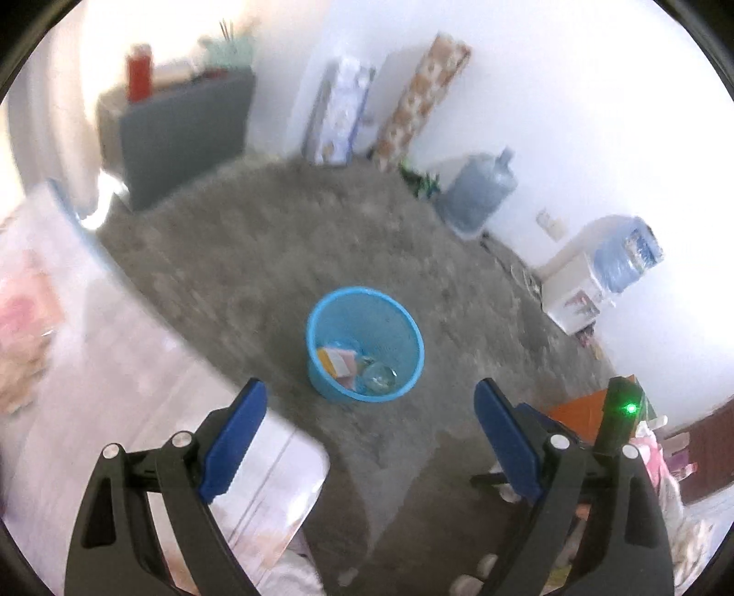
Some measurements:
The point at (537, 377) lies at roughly 102.7 cm from the camera.
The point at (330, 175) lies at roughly 113.8 cm from the camera.
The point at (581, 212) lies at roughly 108.3 cm from the camera.
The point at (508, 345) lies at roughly 103.8 cm from the camera.
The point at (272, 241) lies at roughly 84.2 cm from the camera.
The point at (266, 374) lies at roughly 64.2 cm from the camera.
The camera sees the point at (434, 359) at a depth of 86.3 cm.
